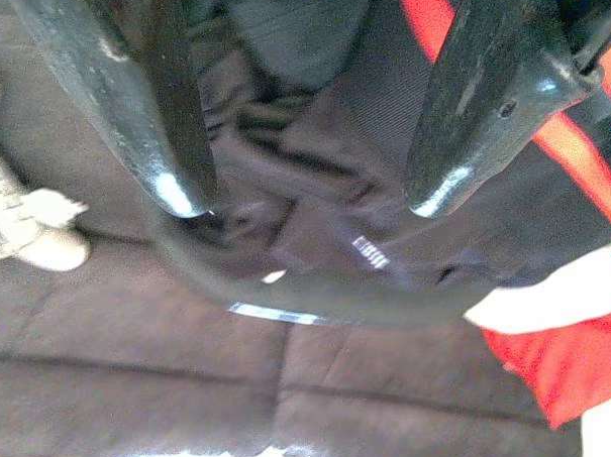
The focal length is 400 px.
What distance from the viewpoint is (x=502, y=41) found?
0.204 ft

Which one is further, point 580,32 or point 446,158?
point 446,158

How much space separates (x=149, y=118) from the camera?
0.207 ft

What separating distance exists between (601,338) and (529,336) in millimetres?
126

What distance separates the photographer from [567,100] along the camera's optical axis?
6.1cm

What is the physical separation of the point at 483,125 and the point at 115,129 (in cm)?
6.0

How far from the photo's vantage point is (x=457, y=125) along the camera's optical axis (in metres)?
0.07

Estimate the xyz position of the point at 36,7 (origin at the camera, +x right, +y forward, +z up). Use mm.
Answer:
(-36, 53, 29)

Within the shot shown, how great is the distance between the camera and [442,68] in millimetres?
79

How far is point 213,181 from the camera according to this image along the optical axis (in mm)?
101

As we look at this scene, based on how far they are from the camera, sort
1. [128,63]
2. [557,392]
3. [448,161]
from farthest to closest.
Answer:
[557,392] → [448,161] → [128,63]

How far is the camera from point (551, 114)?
0.207ft

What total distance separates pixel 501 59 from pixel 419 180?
3.6cm

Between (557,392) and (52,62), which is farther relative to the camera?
(557,392)

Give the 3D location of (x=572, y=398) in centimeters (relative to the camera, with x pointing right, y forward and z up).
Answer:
(55.6, 83.4, -35.6)

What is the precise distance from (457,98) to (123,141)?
0.194 feet

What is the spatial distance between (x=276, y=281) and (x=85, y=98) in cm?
32.1

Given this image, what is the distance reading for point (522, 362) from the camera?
88.4 cm

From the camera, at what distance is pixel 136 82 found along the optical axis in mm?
58

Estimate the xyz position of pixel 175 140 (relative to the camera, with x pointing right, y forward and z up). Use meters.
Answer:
(-0.023, 0.070, 0.015)

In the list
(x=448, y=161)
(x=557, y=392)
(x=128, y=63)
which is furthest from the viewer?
(x=557, y=392)

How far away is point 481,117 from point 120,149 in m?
0.06

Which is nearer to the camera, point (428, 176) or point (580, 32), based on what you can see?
point (580, 32)
